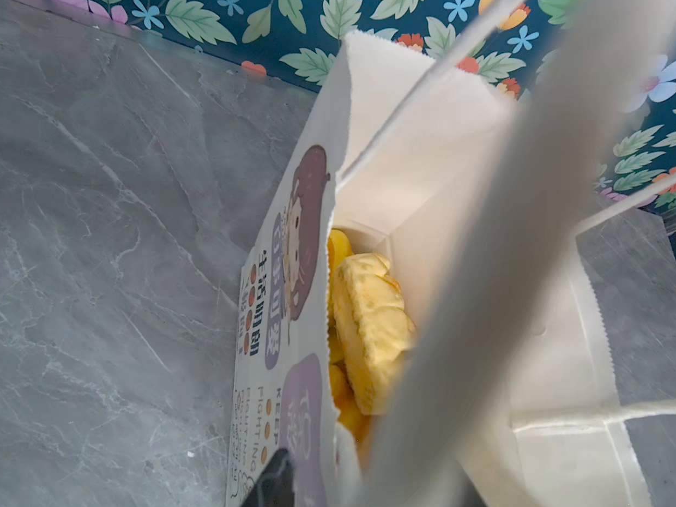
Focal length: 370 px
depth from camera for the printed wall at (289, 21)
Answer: About 44.4 cm.
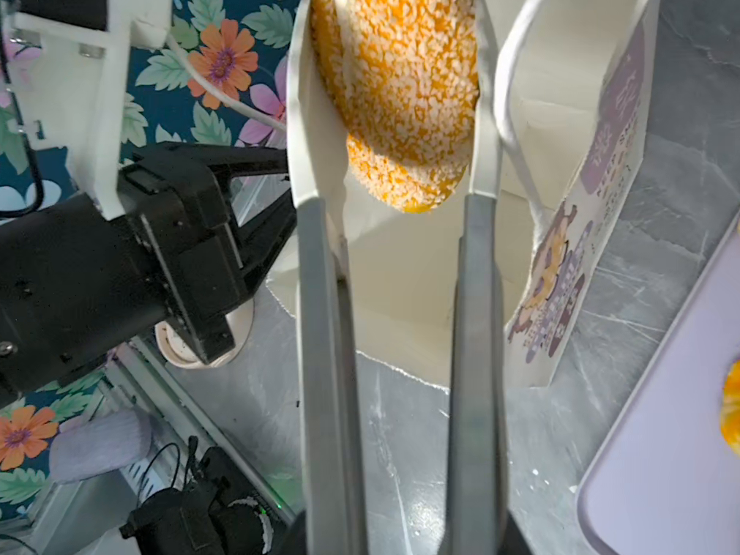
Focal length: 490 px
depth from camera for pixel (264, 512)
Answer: About 53.5 cm.
